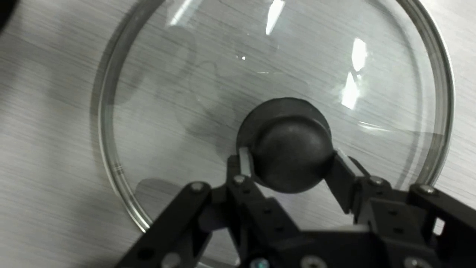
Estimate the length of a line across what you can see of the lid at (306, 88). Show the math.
Actual size: about 25.3 cm
Edge pixels: (99, 122), (450, 66)
Size in the image = sqrt((450 - 99)^2 + (122 - 66)^2) = 355 px
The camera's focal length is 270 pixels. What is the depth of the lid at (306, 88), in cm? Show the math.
Distance from the camera = focal length * actual size / size in the image = 270 * 25.3 / 355 = 19.2 cm
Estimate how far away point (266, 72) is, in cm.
20.3
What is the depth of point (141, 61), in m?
0.20
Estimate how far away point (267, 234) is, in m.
0.09
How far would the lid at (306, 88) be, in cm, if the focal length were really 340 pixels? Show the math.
Distance from the camera = focal length * actual size / size in the image = 340 * 25.3 / 355 = 24.2 cm
